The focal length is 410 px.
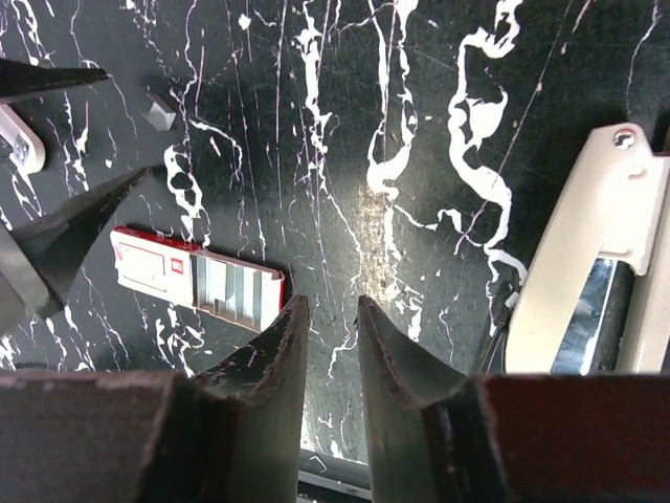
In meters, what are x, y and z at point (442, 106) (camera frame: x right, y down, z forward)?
(0.044, -0.064, 0.174)

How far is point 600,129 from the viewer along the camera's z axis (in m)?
0.132

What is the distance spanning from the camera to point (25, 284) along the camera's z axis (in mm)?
148

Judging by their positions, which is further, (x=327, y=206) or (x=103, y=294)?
(x=103, y=294)

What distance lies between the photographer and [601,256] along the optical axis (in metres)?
0.143

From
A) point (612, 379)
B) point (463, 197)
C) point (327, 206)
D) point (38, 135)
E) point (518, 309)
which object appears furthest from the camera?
point (38, 135)

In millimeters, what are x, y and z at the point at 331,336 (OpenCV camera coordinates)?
(-5, 46, 236)

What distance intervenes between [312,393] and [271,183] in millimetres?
131

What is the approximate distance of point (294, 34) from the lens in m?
0.190

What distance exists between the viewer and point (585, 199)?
139mm

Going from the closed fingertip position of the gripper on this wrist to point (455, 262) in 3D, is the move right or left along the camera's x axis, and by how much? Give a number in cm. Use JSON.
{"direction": "right", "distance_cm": 5.7}

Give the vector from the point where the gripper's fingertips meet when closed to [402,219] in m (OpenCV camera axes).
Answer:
(0.032, -0.037, 0.048)

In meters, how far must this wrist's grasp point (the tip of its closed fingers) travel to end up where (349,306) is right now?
0.076

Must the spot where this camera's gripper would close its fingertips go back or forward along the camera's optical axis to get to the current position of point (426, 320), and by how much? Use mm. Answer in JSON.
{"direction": "forward", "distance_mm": 59}

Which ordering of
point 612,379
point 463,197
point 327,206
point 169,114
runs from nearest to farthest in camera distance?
point 612,379
point 463,197
point 327,206
point 169,114

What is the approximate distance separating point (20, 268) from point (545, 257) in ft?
0.632

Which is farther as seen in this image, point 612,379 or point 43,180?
point 43,180

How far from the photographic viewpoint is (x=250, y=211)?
232 millimetres

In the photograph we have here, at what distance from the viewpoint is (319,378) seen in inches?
9.83

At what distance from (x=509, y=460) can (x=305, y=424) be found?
10.11 inches

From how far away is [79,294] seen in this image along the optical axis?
32.9 cm

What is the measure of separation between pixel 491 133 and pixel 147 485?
0.564ft

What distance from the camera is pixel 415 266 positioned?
202 millimetres

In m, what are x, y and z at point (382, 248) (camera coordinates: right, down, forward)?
(0.022, -0.004, 0.206)

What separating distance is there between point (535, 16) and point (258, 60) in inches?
4.90

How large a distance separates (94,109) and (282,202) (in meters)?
0.145

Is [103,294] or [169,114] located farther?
[103,294]
